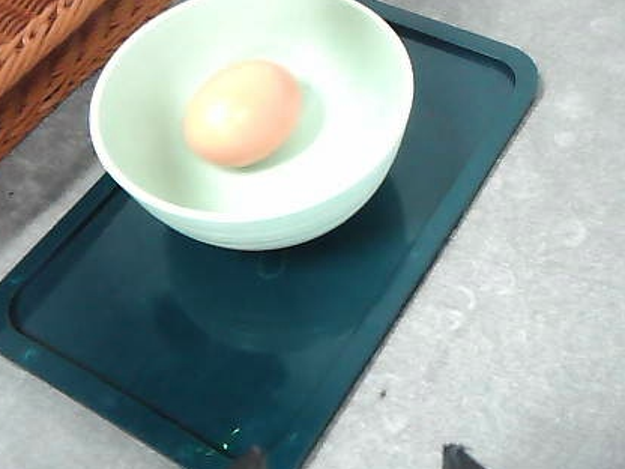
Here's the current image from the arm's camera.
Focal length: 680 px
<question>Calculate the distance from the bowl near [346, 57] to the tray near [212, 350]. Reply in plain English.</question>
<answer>Approximately 148mm.</answer>
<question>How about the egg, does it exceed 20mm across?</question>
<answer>Yes.</answer>
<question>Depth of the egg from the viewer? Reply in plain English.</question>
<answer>Around 302mm.</answer>
